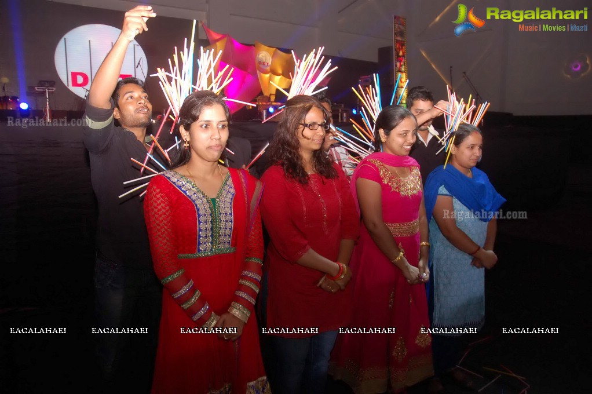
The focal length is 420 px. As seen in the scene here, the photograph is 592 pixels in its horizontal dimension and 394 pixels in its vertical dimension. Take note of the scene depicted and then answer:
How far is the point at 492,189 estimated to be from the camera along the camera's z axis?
8.00 ft

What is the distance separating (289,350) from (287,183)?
72cm

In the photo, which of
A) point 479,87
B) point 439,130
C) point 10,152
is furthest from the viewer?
point 479,87

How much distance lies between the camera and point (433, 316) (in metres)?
2.40

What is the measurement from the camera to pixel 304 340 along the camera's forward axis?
5.99 ft

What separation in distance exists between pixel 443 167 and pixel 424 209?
0.29 meters

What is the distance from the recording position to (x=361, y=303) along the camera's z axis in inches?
86.0

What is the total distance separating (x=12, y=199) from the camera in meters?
3.11

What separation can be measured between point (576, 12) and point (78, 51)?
9667 millimetres

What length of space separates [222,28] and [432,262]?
6.92 meters

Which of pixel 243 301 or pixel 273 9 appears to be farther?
pixel 273 9

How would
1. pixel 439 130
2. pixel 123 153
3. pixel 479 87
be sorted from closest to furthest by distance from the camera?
pixel 123 153, pixel 439 130, pixel 479 87

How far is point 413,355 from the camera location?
2.16 meters

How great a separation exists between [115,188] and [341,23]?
9.09 meters

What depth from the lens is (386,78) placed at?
9180 mm

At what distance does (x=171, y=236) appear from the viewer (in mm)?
1487

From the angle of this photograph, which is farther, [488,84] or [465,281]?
[488,84]

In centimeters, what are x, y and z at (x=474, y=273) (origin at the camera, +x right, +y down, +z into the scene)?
(102, 44, 241)

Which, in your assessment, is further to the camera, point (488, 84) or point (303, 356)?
point (488, 84)

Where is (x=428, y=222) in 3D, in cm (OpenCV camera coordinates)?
(77, 15, 245)

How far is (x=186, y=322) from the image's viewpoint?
1.51 meters

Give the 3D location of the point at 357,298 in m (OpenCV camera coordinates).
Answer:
(0.32, 0.53, 2.20)

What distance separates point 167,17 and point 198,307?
5.60 m
